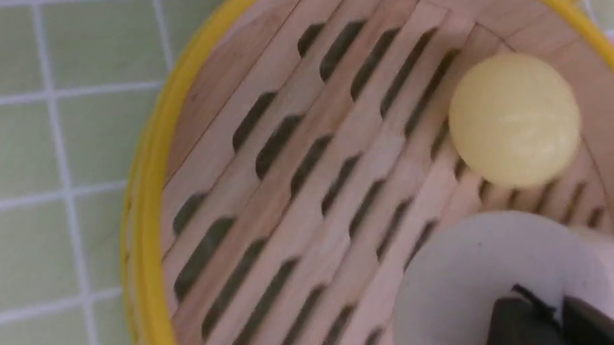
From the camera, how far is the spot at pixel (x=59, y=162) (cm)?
22.5 cm

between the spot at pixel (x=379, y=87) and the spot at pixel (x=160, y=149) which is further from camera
the spot at pixel (x=379, y=87)

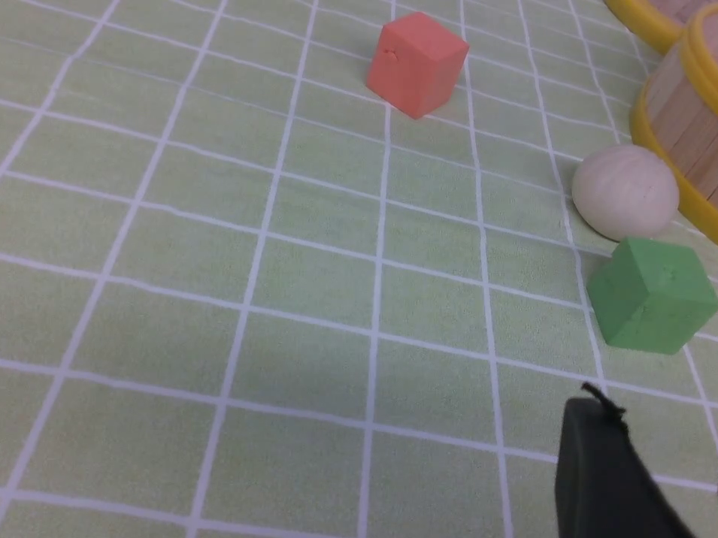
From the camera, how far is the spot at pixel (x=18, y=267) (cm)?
23.4 cm

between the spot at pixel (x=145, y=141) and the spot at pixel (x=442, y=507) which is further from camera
the spot at pixel (x=145, y=141)

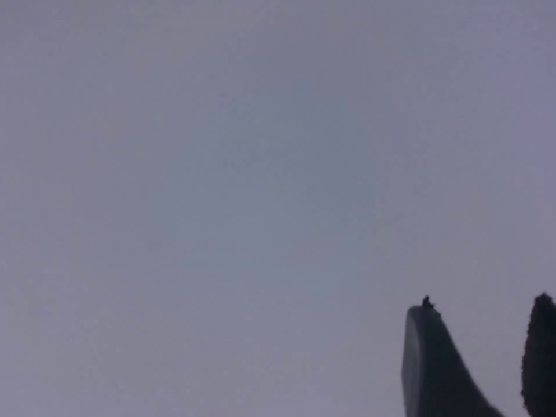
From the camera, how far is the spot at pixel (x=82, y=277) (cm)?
34.5 cm

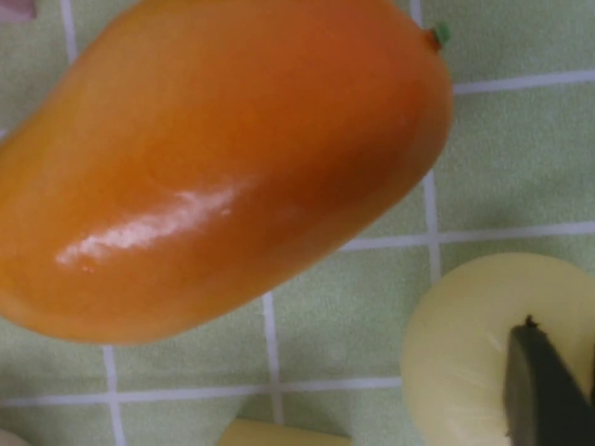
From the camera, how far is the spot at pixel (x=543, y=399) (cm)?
8.3 cm

